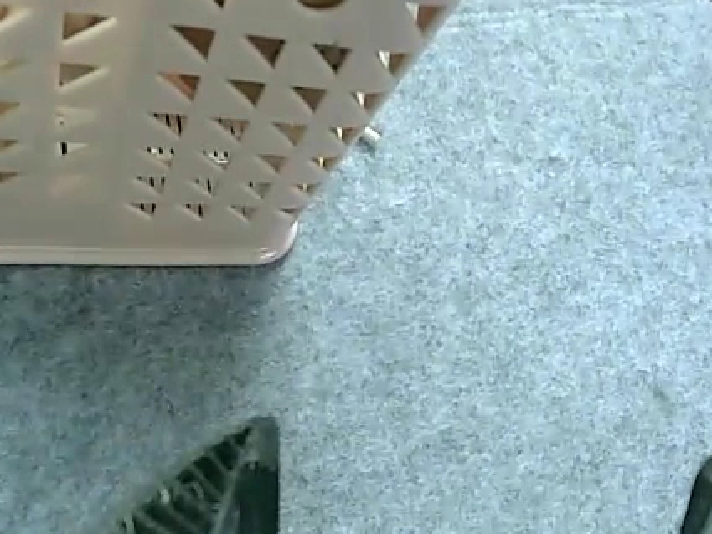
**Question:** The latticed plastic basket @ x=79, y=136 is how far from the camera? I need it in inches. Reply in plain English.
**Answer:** It's roughly 7.6 inches from the lens.

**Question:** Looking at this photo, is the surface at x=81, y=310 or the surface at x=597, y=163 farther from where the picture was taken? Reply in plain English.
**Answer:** Looks like the surface at x=597, y=163.

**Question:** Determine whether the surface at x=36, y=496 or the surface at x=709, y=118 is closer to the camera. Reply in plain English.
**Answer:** I'd say the surface at x=36, y=496.

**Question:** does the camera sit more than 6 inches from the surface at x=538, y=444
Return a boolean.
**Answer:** true

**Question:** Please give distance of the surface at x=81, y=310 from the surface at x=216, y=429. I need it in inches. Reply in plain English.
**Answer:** Just about 2.3 inches.

